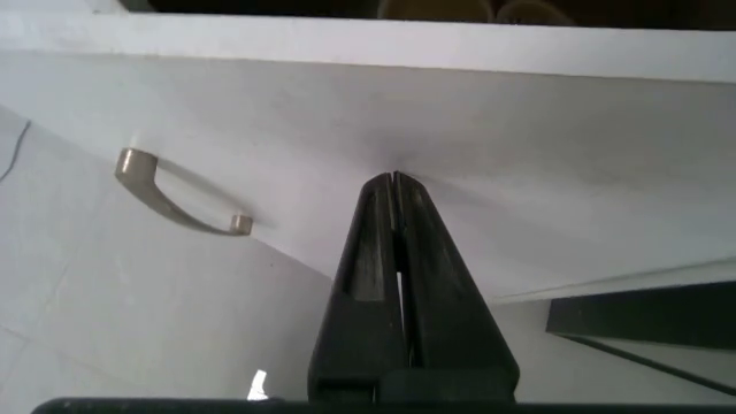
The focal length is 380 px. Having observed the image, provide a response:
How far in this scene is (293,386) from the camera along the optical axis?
94.4 cm

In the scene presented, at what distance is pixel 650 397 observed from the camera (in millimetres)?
848

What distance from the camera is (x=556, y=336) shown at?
0.907 m

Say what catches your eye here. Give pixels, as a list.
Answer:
- handle (169, 208)

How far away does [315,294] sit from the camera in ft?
3.293

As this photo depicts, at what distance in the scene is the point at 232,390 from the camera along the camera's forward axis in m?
0.956
